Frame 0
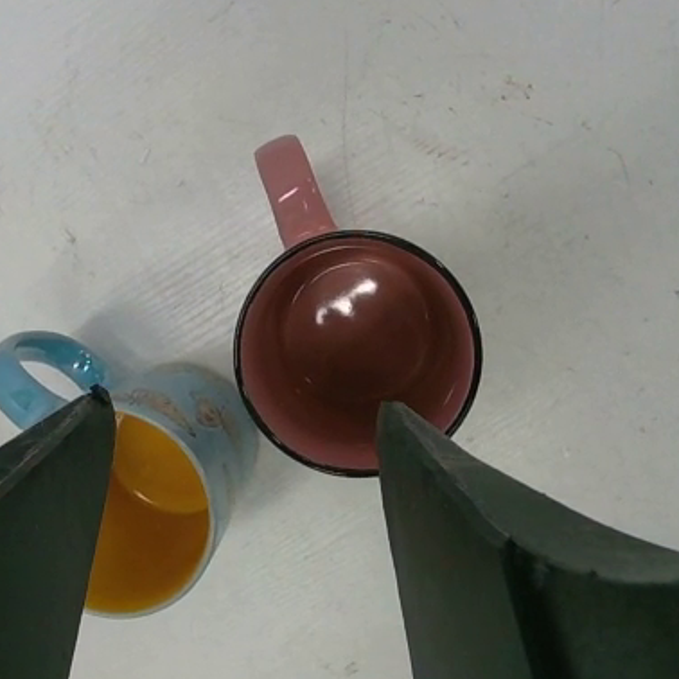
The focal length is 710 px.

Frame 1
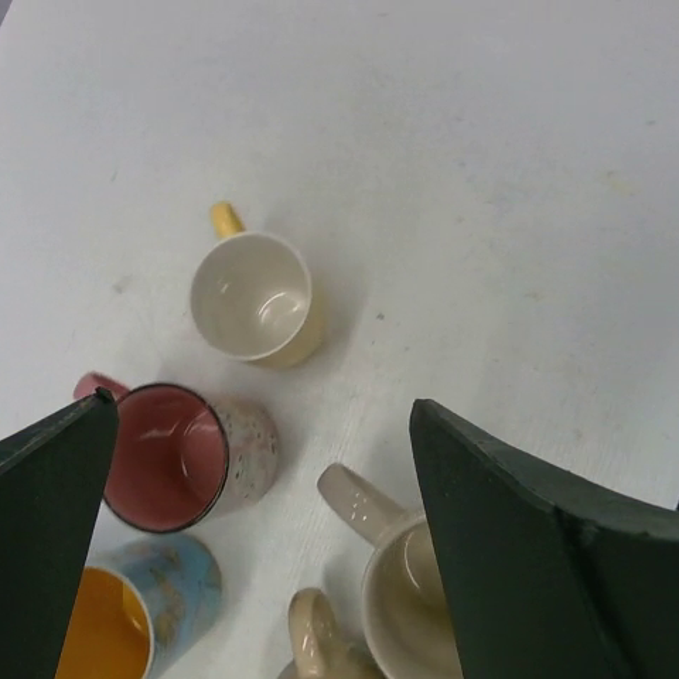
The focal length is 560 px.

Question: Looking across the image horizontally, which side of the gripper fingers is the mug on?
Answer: left

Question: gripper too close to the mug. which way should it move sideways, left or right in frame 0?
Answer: right

